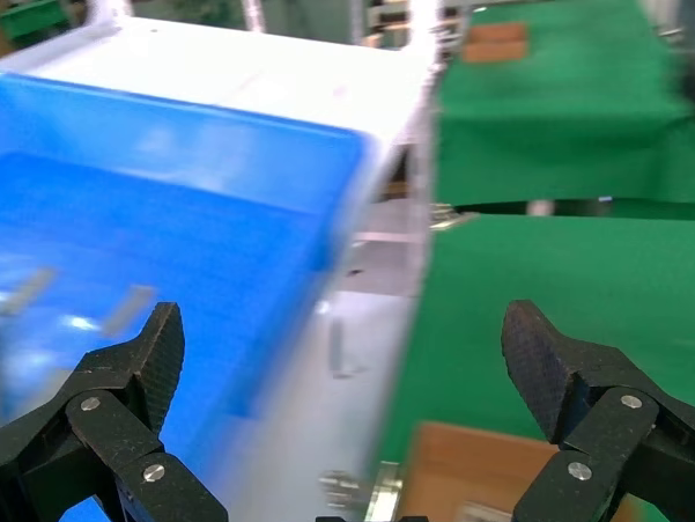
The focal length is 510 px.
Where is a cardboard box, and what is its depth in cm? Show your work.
Location: (497, 41)
Opposite edges: (464, 45), (526, 40)
Size in the image = sqrt((526 - 464)^2 + (45 - 40)^2) = 62 px
Physical size: about 17.2 cm
Depth = focal length * physical size / size in the image = 510 * 17.2 / 62 = 141.5 cm
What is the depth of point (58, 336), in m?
0.292
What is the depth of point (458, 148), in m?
1.266
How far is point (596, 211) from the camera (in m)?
1.262
